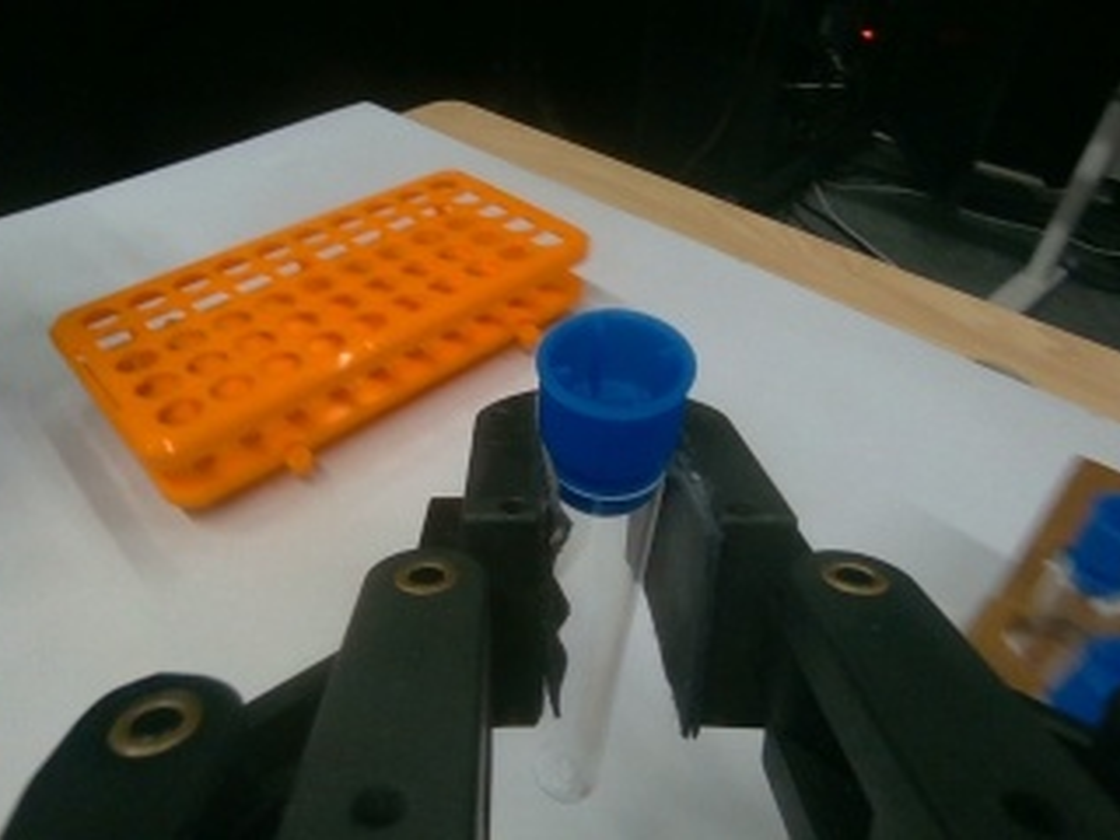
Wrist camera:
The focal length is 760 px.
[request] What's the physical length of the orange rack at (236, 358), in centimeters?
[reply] 23.5cm
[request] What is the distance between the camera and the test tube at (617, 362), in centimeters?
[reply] 7.6cm
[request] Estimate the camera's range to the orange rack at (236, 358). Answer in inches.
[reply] 12.8in
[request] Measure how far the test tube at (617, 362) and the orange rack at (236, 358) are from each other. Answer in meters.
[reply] 0.283m
